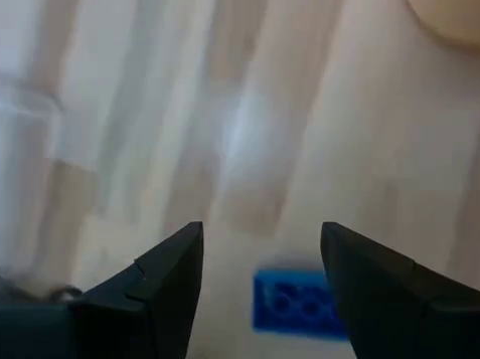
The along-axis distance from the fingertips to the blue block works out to 54 mm.
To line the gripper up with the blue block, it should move 29 mm right and 75 mm down.
